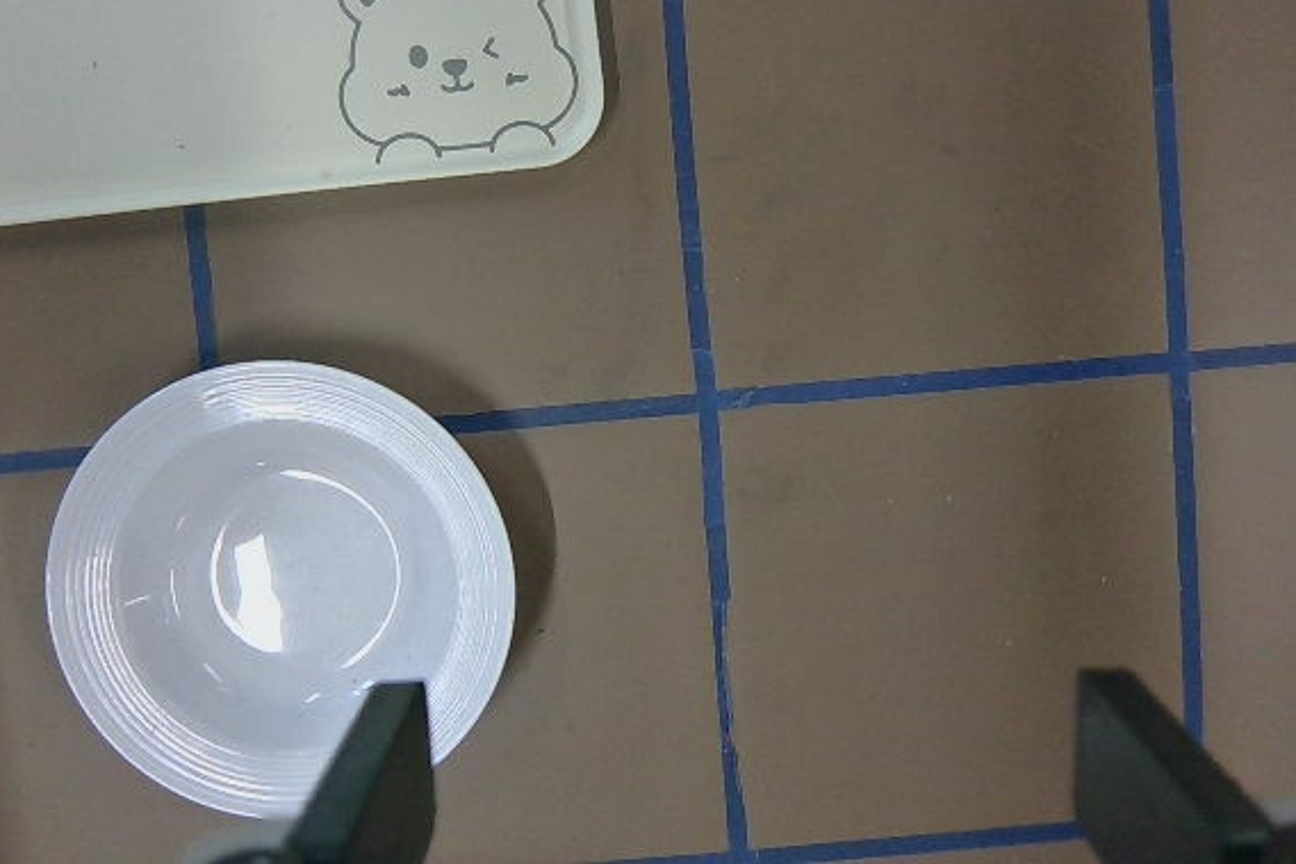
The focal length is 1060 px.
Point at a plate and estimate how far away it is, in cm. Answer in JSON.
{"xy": [281, 543], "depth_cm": 53.0}
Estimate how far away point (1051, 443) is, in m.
0.54
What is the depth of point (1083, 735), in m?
0.14
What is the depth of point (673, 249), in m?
0.53
